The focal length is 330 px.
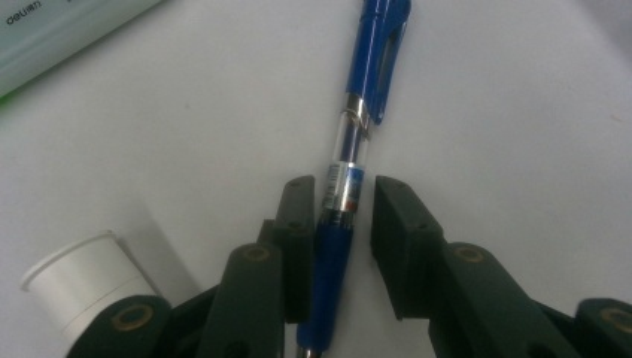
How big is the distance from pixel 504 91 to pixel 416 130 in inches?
1.34

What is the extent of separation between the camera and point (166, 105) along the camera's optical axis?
11.8cm

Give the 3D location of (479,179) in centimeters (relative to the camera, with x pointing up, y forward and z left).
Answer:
(0.0, 11.1, -5.6)

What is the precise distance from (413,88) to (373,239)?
0.180 ft

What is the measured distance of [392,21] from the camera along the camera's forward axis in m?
0.109

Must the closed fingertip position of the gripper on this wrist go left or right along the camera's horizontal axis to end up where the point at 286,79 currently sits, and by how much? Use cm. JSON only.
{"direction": "left", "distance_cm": 1.9}

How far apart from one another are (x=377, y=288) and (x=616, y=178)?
0.294 ft

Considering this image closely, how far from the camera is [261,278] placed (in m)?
0.060

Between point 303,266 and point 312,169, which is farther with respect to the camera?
point 312,169

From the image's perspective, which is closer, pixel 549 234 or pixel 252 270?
pixel 252 270

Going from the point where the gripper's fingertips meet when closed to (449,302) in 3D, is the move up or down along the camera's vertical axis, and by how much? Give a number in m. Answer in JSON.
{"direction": "down", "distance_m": 0.017}

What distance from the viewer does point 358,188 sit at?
0.106 m

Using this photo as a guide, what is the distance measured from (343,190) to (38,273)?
90 mm

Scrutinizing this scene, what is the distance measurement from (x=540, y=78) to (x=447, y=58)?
0.108ft

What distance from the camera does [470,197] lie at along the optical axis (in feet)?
0.365

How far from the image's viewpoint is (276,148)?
0.377ft

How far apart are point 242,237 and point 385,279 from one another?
0.175ft

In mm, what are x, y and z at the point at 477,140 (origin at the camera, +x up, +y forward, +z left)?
(13, 112, -56)

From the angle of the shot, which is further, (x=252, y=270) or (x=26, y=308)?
(x=26, y=308)

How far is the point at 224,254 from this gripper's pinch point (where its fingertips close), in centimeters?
4.5

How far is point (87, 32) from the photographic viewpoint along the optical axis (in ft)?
0.363

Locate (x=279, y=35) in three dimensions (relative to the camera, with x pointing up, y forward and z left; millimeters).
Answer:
(53, 118, 13)

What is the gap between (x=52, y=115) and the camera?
0.390ft

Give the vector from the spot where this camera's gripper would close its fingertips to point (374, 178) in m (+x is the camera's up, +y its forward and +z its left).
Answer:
(0.007, 0.000, -0.012)

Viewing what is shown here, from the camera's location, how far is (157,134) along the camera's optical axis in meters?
0.117
